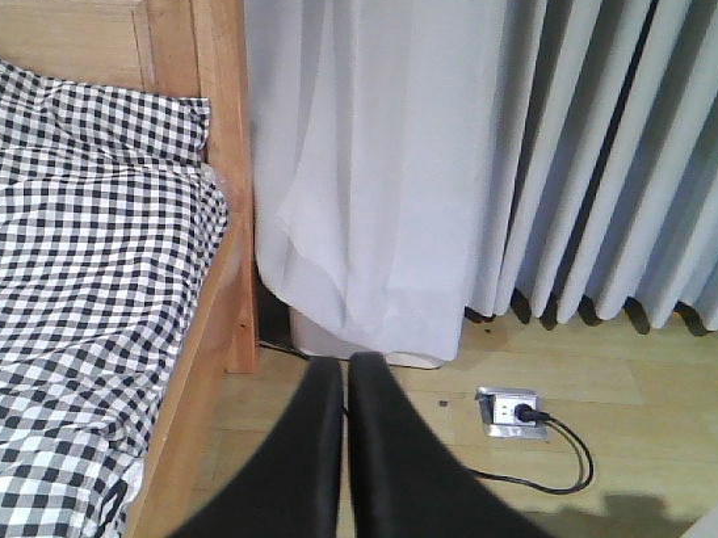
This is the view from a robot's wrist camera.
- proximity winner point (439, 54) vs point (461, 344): Point (439, 54).
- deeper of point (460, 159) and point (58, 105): Point (460, 159).
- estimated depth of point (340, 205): 115 centimeters.
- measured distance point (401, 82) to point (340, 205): 24 centimeters.
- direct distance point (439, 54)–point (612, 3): 34 centimeters.
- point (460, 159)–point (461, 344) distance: 51 centimeters.
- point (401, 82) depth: 105 centimeters.
